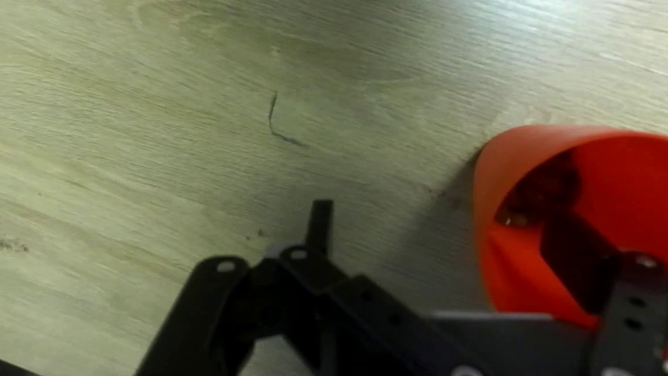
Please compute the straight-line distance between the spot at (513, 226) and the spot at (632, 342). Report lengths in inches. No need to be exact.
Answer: Just about 7 inches.
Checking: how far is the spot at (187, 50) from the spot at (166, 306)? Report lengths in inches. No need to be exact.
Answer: Somewhere around 7 inches.
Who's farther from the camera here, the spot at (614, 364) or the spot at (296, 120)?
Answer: the spot at (296, 120)
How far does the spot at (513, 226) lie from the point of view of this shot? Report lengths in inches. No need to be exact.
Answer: Close to 10 inches.
